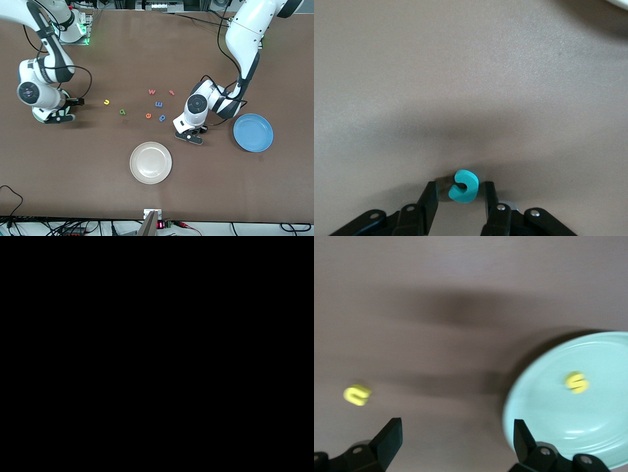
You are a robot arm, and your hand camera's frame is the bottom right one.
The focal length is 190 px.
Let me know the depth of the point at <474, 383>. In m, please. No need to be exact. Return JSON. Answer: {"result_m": 0.23}
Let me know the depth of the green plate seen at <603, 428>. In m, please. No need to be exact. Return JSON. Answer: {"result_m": 0.25}
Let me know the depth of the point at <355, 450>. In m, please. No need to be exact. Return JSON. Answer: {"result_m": 0.10}
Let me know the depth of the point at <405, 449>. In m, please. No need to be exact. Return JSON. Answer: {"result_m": 0.28}
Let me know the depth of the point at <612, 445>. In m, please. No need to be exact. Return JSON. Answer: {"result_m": 0.25}
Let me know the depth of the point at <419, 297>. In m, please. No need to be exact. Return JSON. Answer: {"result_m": 0.19}
